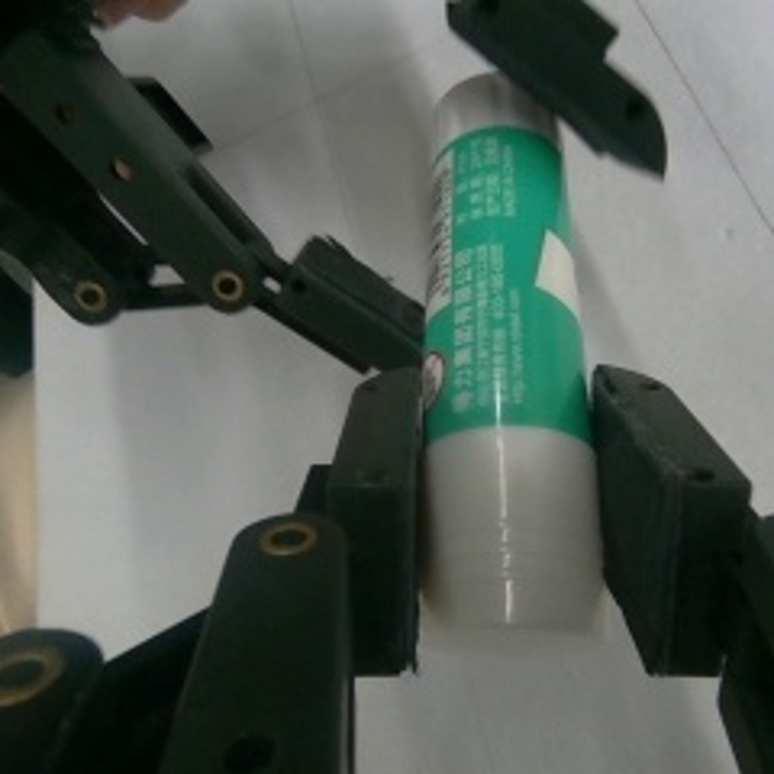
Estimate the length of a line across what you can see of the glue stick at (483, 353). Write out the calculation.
Physical span ~ 1.9 cm
Edges: (427, 353), (582, 353)
Span in pixels = 582 - 427 = 155 px
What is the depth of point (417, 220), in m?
0.182
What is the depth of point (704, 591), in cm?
6.9
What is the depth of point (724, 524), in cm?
6.8
